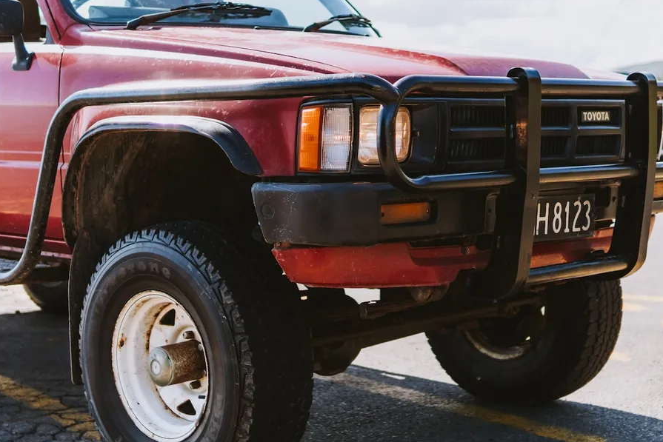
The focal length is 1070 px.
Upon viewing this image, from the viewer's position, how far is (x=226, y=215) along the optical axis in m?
3.89

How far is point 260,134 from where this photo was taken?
10.2ft

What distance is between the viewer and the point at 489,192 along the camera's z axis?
10.3ft

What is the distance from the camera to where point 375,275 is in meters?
3.08

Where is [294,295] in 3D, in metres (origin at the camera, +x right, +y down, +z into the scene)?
(-0.11, 0.23, 3.30)

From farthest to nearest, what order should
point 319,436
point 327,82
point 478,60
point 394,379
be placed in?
point 394,379
point 319,436
point 478,60
point 327,82

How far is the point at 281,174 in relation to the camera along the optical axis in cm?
307

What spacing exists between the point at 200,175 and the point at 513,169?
122 cm

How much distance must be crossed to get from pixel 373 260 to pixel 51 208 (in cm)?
150

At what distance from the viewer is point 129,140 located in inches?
144

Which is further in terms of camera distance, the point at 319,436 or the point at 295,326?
the point at 319,436

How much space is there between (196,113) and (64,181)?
2.19 feet

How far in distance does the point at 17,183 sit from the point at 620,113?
2287mm

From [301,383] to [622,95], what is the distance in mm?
1446

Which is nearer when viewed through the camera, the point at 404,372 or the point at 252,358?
the point at 252,358

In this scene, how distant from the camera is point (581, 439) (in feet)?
13.5

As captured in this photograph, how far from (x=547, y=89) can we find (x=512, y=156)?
0.81ft

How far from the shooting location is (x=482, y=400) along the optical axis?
4712 mm

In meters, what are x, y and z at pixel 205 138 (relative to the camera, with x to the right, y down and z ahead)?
(-0.42, -0.27, 3.55)

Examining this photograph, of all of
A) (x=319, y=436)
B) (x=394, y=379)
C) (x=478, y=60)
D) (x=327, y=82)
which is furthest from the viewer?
(x=394, y=379)

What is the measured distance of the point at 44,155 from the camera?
3.74 m

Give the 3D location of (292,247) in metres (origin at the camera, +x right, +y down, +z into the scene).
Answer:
(-0.11, 0.08, 3.12)

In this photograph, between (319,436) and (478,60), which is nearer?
(478,60)
